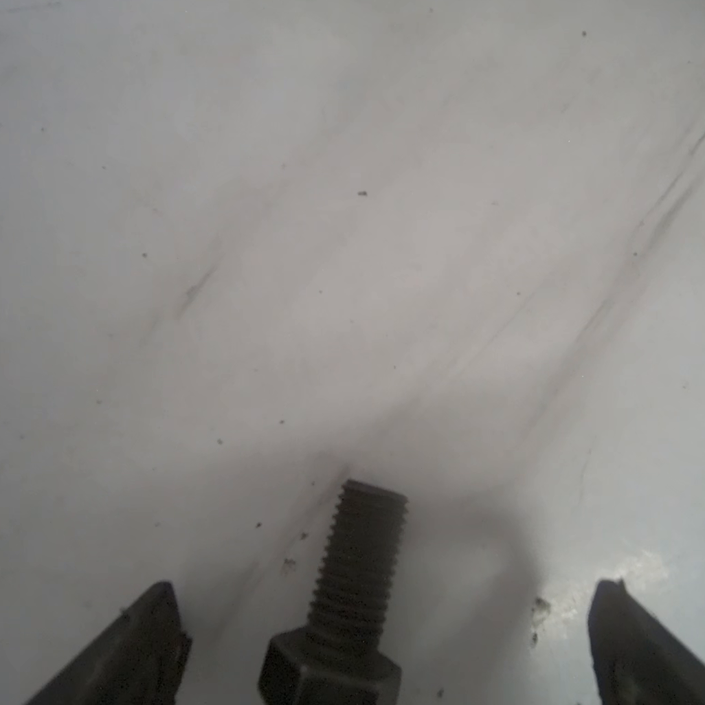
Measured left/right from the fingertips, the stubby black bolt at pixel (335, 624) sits 1 centimeter left.
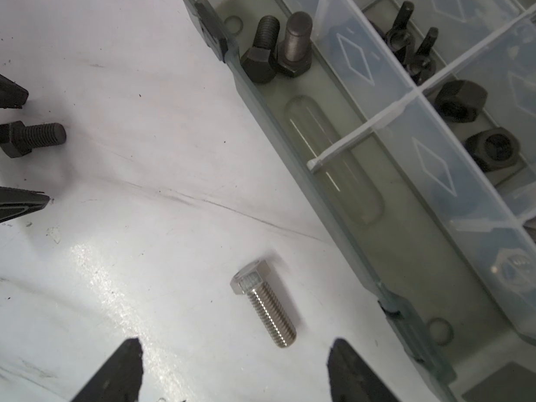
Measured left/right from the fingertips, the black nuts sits 14 centimeters right.
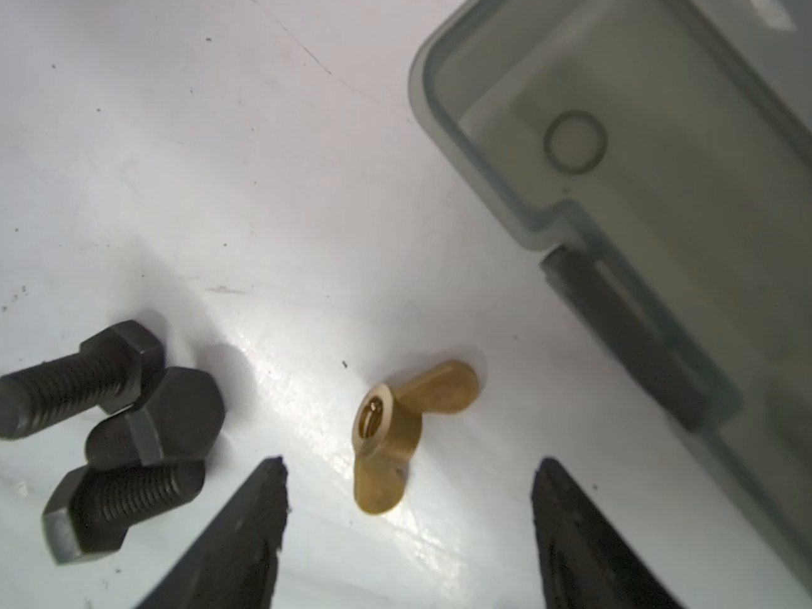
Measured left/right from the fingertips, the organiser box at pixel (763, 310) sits 9 centimeters right.
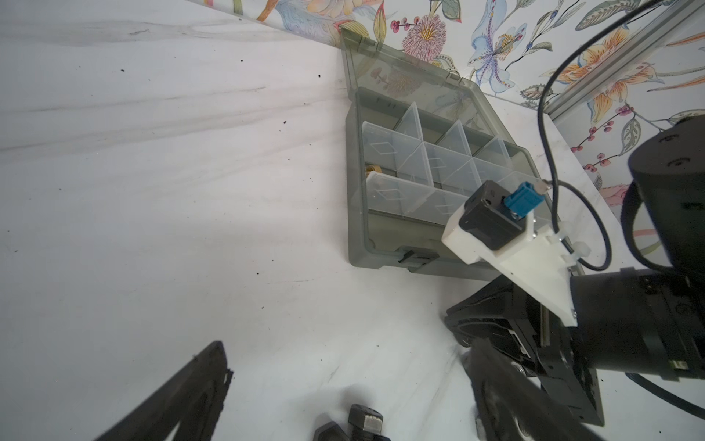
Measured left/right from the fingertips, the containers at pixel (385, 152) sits 4 centimeters right.
